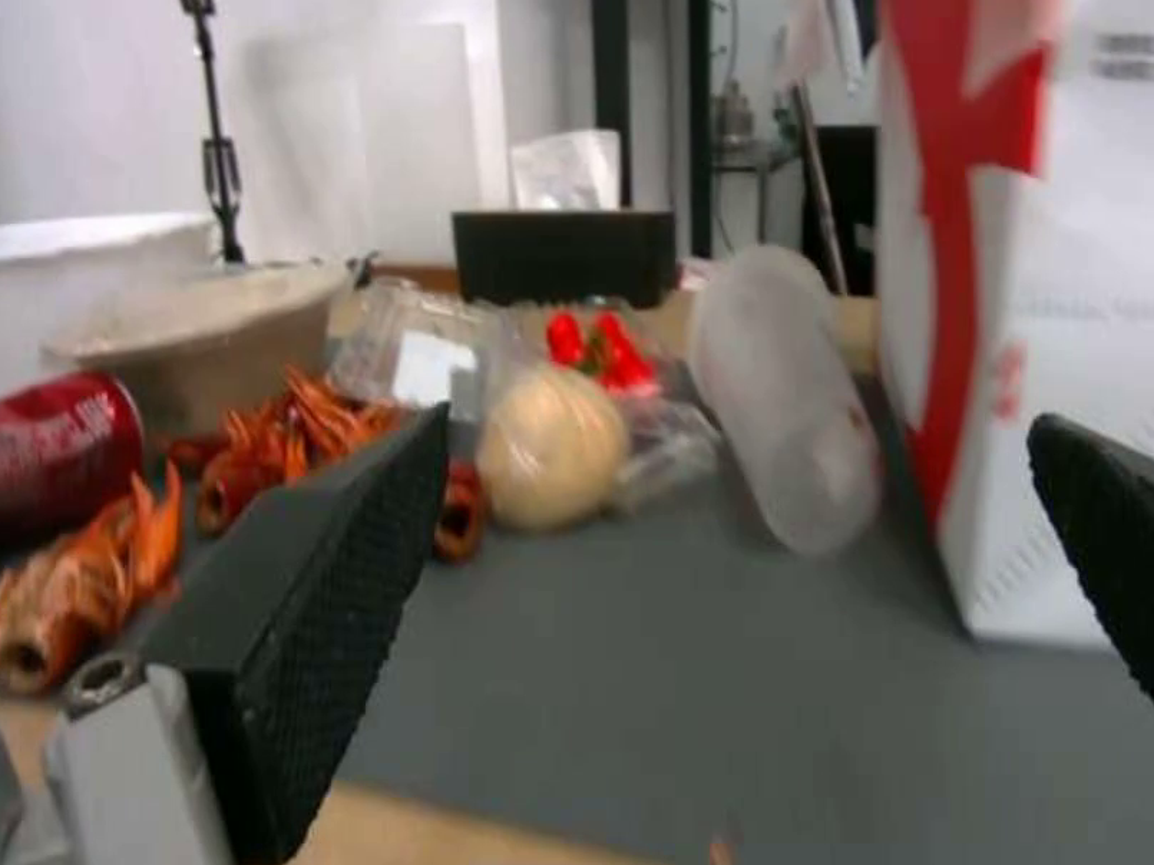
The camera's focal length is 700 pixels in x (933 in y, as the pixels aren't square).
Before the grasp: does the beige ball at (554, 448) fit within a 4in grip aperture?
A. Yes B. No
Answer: A
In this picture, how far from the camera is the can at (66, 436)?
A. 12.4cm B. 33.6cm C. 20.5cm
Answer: B
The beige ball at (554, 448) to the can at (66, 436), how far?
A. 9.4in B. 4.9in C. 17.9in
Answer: A
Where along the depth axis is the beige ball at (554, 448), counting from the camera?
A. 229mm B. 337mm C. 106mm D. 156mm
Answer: B
